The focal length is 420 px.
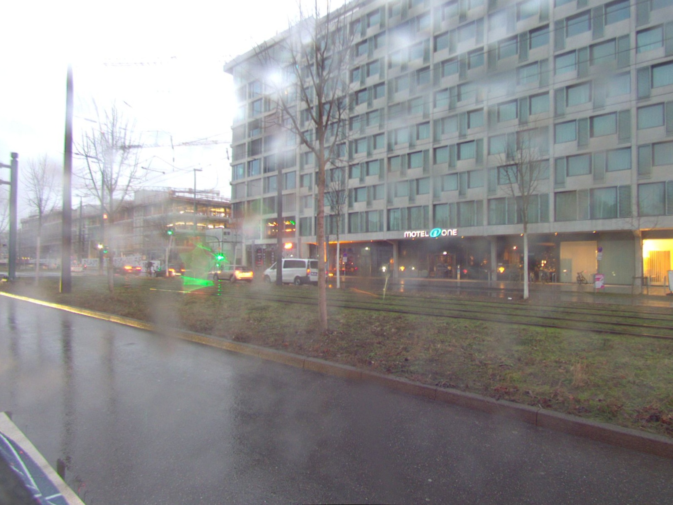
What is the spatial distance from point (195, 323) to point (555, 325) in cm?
748

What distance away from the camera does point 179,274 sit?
40.5 metres

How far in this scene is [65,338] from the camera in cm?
832

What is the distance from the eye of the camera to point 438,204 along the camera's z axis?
136ft

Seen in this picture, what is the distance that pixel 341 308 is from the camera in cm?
1194

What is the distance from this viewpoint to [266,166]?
64.4 meters

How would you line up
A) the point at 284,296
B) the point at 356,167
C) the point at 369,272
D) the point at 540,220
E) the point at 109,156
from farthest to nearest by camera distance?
the point at 369,272 > the point at 540,220 > the point at 284,296 > the point at 109,156 > the point at 356,167

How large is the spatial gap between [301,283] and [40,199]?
14494 millimetres

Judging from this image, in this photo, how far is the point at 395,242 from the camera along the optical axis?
47000 mm

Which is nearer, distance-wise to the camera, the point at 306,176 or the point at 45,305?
the point at 45,305

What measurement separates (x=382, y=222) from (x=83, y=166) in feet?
114

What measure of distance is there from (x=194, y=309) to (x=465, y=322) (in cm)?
769

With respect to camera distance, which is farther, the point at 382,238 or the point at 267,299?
the point at 382,238

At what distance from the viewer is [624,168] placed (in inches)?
1217

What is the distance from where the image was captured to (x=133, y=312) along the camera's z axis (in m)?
10.9

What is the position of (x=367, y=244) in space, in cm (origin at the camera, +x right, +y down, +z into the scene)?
(378, -97, 5040)

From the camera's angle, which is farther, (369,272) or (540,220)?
(369,272)

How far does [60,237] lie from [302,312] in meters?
12.8

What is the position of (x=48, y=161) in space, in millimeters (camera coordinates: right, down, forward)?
(-14659, -4500, 21918)

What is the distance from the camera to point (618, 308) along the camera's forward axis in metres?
12.1

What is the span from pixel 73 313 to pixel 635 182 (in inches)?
1390

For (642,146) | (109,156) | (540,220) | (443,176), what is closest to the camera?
(109,156)

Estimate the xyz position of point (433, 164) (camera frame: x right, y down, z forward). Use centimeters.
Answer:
(987, -865, 4230)
